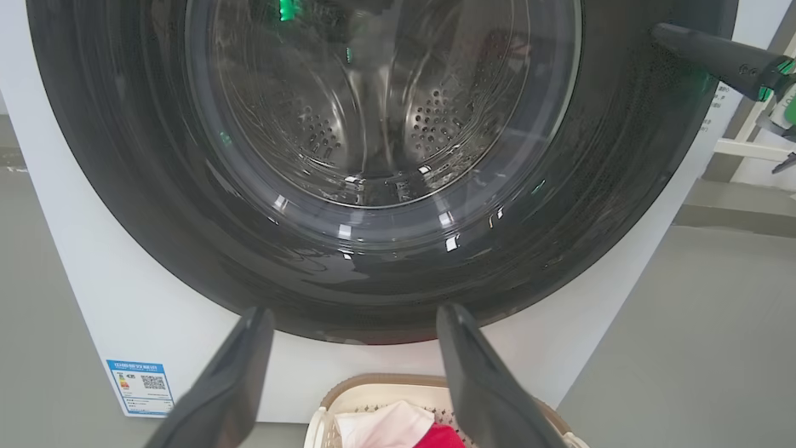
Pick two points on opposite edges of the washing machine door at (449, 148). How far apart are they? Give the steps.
True span: about 46.5 cm
Edges: (71, 148), (688, 148)
Span in the image = 688 - 71 = 617 px
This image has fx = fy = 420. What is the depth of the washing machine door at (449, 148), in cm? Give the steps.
Distance from the camera = focal length * true span / span in the image = 420 * 46.5 / 617 = 31.7 cm
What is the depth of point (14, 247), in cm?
84.1
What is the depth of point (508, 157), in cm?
36.2
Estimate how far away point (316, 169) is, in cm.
39.1
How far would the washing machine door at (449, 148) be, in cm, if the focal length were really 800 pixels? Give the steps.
Distance from the camera = focal length * true span / span in the image = 800 * 46.5 / 617 = 60.3 cm
